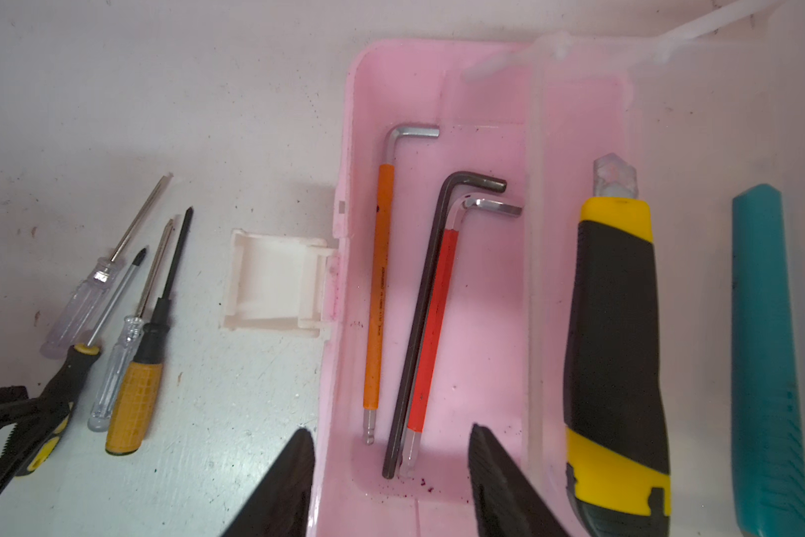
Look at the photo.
Input: If this photo were turned upside down, which would then appear higher in it: the tool kit or the white latch?
1: the tool kit
2: the white latch
Output: 2
Input: If the black hex key located at [419, 330] should be pushed toward the teal cutter, do the fingers go on its left or right side in the camera image?
1: left
2: right
Output: 1
Input: If the camera panned left, would the teal cutter's distance from the centre of the view grow?
1: yes
2: no
Output: 1
Input: If every pixel's y were replaced by height minus y, which side would the white latch land on, left or right?
1: right
2: left
Output: 2
Input: If you cut the photo vertically between the white latch and the black hex key located at [419, 330], would the black hex key located at [419, 330] be on the right-hand piece?
1: yes
2: no
Output: 1
